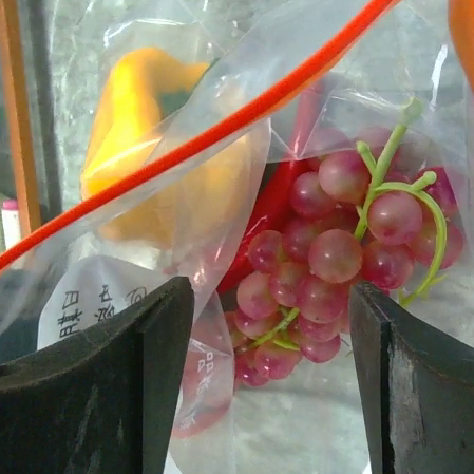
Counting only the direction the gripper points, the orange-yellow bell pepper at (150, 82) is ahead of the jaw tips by 0.080 m.
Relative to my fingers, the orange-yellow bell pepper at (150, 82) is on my left.
